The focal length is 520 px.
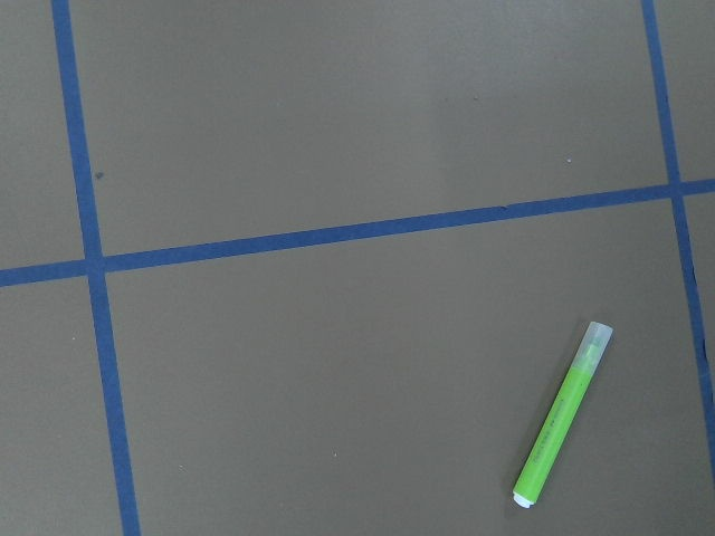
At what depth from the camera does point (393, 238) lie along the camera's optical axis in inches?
13.69

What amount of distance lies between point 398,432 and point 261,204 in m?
0.175

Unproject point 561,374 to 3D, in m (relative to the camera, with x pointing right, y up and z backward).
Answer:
(0.142, -0.073, -0.362)

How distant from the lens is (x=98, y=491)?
0.317 metres

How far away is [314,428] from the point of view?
0.337 meters

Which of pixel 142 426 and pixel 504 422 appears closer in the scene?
pixel 142 426

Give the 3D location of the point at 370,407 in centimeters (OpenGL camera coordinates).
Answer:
(0.8, -9.0, -34.2)

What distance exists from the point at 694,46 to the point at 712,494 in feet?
1.091

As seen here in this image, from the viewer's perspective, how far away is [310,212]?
340mm

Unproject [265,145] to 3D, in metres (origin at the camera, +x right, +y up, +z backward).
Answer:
(-0.060, 0.081, -0.337)

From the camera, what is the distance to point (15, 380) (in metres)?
0.311

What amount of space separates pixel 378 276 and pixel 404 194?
5.8 cm

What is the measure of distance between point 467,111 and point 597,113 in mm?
97

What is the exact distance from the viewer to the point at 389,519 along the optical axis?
34.2 centimetres

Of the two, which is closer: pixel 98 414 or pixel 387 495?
pixel 98 414

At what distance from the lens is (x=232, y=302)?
1.087 ft

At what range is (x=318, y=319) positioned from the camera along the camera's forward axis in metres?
0.339

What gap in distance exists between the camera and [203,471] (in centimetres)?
32.6

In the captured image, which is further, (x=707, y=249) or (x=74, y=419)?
(x=707, y=249)

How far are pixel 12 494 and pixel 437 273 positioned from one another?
0.296m

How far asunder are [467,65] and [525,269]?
0.147m
